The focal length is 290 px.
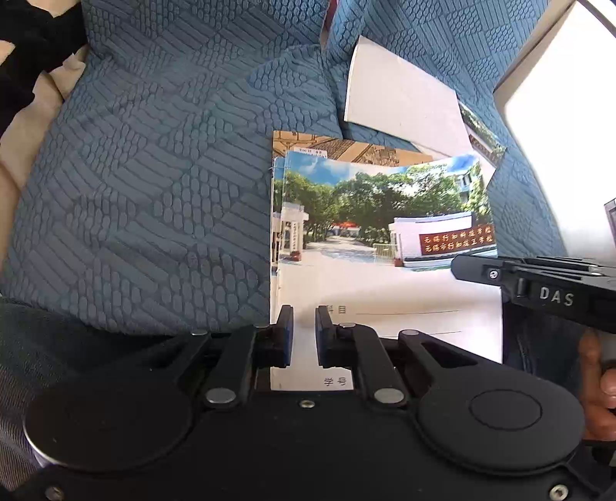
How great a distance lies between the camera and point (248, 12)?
0.981 feet

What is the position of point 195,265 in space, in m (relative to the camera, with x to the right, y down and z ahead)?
(-0.090, 0.018, 0.212)

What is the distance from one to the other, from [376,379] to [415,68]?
0.47m

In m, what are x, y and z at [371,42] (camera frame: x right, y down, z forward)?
(0.094, -0.301, 0.342)

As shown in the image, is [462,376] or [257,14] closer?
[462,376]

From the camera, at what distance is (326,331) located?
104mm

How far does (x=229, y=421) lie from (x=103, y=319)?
0.20 meters

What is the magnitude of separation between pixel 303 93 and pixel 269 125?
7.3 centimetres

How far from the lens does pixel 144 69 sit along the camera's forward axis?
0.905ft

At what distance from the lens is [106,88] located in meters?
0.26

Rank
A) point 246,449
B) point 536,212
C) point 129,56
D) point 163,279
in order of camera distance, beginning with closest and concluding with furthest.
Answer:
point 246,449
point 163,279
point 129,56
point 536,212

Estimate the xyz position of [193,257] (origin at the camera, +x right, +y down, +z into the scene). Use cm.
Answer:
(-9.3, 1.2, 21.4)

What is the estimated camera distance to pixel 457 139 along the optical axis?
1.177ft

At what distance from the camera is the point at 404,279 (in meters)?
0.19

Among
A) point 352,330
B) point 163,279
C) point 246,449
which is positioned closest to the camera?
point 246,449

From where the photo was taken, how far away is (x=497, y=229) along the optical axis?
12.58 inches

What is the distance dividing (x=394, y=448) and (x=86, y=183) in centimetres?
30.8

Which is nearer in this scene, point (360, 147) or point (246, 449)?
point (246, 449)

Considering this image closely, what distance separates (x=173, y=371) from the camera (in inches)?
2.49

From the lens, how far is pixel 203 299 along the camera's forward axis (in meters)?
0.20

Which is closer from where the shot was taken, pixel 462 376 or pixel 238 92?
pixel 462 376

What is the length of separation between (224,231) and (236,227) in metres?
0.01

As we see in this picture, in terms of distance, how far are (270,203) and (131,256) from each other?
130mm
